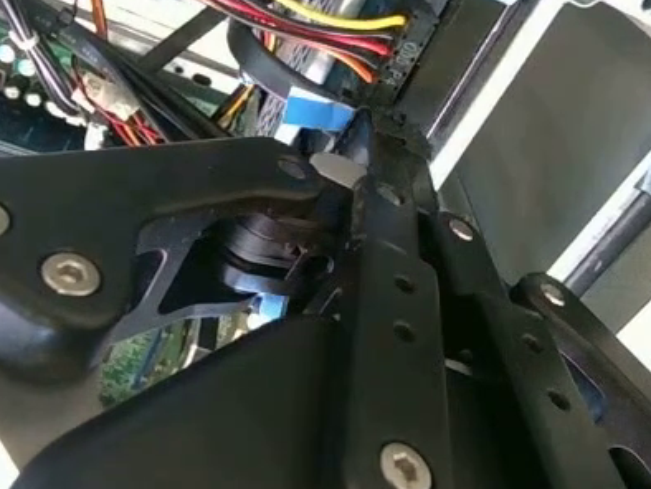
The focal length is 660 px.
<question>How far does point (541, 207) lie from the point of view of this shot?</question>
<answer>22.8 centimetres, roughly.</answer>
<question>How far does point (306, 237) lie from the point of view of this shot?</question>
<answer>11.3 centimetres, roughly.</answer>
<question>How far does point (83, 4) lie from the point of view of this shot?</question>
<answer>28.0 centimetres, roughly.</answer>
